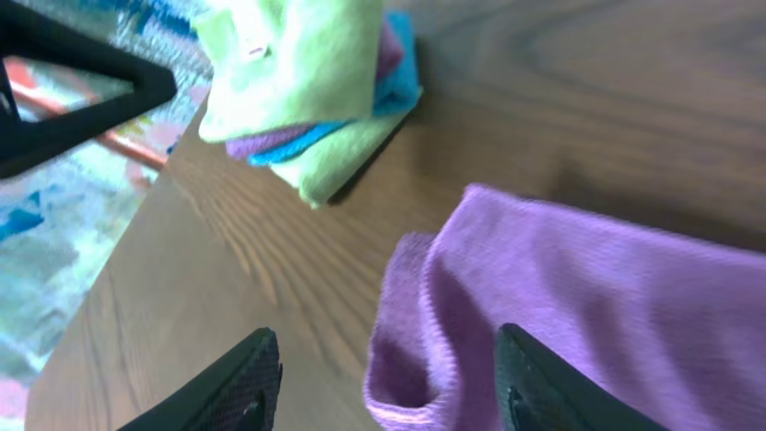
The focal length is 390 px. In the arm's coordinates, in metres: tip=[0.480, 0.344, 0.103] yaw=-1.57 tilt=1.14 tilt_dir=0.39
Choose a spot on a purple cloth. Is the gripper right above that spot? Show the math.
Purple cloth: pixel (639, 298)
Spot straight below the gripper: (541, 402)
Offset right in the image ≈ 0.050 m
Offset up in the image ≈ 0.028 m
Image right, in the arm's axes = (cos(yaw), sin(yaw)) = (cos(-1.57), sin(-1.57)) = (0.001, -1.000)
Image up, in the arm's axes = (-sin(yaw), cos(yaw)) = (1.000, 0.001)
Move = offset right × image right + offset up × image up = 0.050 × (0.001, -1.000) + 0.028 × (1.000, 0.001) = (0.028, -0.050) m
Target = tip + move = (0.480, 0.344) + (0.028, -0.050) = (0.508, 0.294) m
Length of the move = √(0.028² + (-0.050)²) = 0.057 m
Lined up (within 0.02 m)? 0.057 ≥ 0.02, so no
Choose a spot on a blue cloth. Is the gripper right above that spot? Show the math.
Blue cloth: pixel (397, 89)
Spot straight below the gripper: (541, 402)
Offset right in the image ≈ -0.050 m
Offset up in the image ≈ 0.207 m
Image right, in the arm's axes = (cos(yaw), sin(yaw)) = (cos(-1.57), sin(-1.57)) = (0.001, -1.000)
Image up, in the arm's axes = (-sin(yaw), cos(yaw)) = (1.000, 0.001)
Move = offset right × image right + offset up × image up = -0.050 × (0.001, -1.000) + 0.207 × (1.000, 0.001) = (0.207, 0.050) m
Target = tip + move = (0.480, 0.344) + (0.207, 0.050) = (0.687, 0.394) m
Length of the move = √(0.207² + 0.050²) = 0.213 m
Lined up (within 0.02 m)? 0.213 ≥ 0.02, so no
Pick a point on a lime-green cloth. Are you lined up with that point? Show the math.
Lime-green cloth: pixel (317, 172)
Spot straight below the gripper: (541, 402)
Offset right in the image ≈ -0.122 m
Offset up in the image ≈ 0.163 m
Image right, in the arm's axes = (cos(yaw), sin(yaw)) = (cos(-1.57), sin(-1.57)) = (0.001, -1.000)
Image up, in the arm's axes = (-sin(yaw), cos(yaw)) = (1.000, 0.001)
Move = offset right × image right + offset up × image up = -0.122 × (0.001, -1.000) + 0.163 × (1.000, 0.001) = (0.163, 0.122) m
Target = tip + move = (0.480, 0.344) + (0.163, 0.122) = (0.643, 0.466) m
Length of the move = √(0.163² + 0.122²) = 0.204 m
Lined up (within 0.02 m)? 0.204 ≥ 0.02, so no
